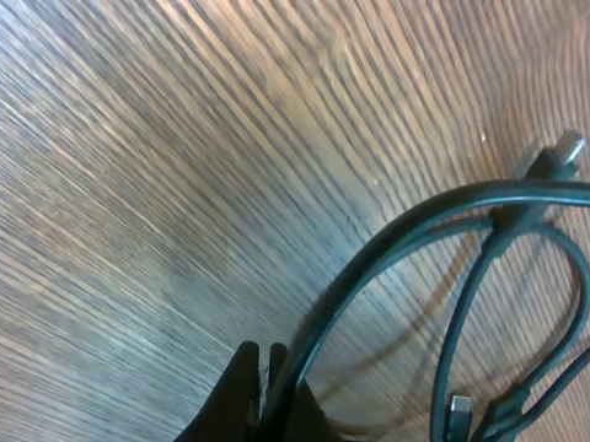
<question>Can you see a silvery plug? (yes/no)</question>
<answer>Yes</answer>
<question>The surface at (365, 69) is how far from the camera?</question>
<answer>0.094 meters or so.</answer>
